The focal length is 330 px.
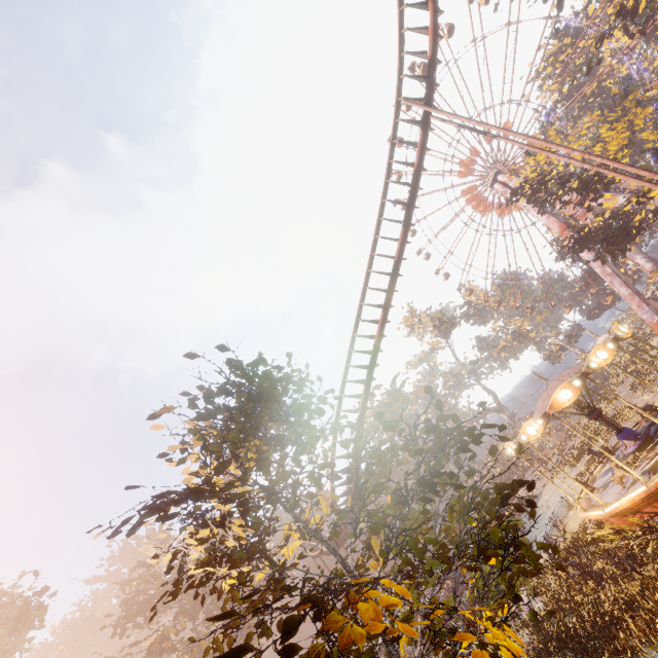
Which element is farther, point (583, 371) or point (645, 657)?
point (583, 371)

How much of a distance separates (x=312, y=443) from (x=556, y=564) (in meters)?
2.96

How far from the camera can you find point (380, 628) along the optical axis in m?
2.44

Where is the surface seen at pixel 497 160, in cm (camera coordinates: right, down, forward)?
(2365, -2365, 4628)

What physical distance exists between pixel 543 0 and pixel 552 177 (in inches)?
513

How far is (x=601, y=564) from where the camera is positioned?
14078 mm

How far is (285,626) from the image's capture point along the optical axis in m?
2.51

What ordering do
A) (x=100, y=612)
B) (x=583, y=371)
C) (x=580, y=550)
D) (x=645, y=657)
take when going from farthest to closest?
(x=100, y=612)
(x=580, y=550)
(x=583, y=371)
(x=645, y=657)

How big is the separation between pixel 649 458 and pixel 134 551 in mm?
87285

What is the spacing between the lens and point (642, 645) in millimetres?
6953

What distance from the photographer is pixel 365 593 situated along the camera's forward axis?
9.34ft

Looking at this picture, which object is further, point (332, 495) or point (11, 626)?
point (11, 626)

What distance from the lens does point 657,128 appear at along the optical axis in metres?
23.8

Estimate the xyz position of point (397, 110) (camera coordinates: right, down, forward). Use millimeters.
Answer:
(3187, -10184, 15336)

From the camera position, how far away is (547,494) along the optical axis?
2861 cm

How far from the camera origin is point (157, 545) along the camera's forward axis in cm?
3638

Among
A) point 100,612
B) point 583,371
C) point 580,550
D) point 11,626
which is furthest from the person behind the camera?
point 100,612

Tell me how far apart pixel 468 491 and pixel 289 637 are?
11.5 ft

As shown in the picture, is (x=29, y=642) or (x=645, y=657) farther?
(x=29, y=642)

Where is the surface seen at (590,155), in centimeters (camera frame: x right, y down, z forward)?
(855, -566, 1075)

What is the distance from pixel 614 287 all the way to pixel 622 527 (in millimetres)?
38558

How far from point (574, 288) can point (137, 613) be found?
89.4 metres

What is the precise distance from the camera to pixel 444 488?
4.62 metres
